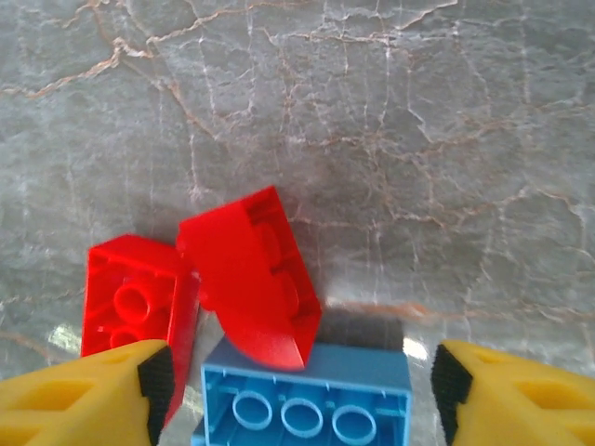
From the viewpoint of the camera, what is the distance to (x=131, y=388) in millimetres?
72

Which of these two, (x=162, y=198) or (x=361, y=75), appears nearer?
(x=361, y=75)

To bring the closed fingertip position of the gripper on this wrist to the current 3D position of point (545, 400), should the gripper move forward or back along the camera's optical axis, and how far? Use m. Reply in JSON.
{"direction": "back", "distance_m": 0.022}

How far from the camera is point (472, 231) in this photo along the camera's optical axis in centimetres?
11.1

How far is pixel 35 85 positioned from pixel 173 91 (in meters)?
0.054

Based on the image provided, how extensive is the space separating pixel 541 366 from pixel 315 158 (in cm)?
7.9

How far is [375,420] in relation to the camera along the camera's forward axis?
107 millimetres

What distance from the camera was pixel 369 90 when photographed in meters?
0.108

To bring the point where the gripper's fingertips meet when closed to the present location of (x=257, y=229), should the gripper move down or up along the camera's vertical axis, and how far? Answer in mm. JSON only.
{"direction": "up", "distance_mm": 33}

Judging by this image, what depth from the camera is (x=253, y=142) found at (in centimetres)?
11.8

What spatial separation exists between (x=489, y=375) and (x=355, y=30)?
9.5 centimetres

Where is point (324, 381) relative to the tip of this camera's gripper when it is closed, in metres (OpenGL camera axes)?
(0.006, -0.012, -0.012)

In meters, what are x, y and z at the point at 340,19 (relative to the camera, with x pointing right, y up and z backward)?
(0.011, 0.058, -0.105)

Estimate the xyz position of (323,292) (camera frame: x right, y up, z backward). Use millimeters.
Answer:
(8, -25, -125)

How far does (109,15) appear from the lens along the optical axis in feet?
0.387

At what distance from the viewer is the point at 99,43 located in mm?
121

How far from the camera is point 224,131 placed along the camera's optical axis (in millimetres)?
119

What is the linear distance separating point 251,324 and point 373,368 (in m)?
0.042

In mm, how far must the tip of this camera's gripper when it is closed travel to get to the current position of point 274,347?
8

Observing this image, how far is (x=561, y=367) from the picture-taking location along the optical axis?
11.5cm

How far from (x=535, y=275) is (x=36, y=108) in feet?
0.585

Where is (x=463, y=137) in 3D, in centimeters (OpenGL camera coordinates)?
(4.7, 2.4, -10.6)

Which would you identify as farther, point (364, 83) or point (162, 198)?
point (162, 198)
